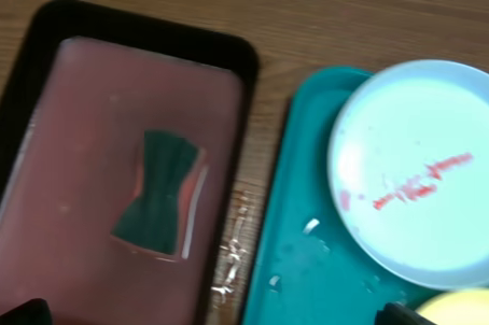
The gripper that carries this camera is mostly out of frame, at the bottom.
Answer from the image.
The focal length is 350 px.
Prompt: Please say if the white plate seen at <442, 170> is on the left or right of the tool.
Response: right

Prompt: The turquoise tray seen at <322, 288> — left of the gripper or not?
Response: no

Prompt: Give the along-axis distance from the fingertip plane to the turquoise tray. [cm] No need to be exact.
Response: 15 centimeters

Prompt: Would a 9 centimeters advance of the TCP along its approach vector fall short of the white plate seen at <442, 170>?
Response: yes

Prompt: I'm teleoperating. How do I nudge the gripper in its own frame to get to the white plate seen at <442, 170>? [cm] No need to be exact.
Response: right 19 centimeters; down 4 centimeters; forward 20 centimeters

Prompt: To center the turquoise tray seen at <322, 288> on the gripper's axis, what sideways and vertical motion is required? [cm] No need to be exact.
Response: right 9 centimeters; down 12 centimeters

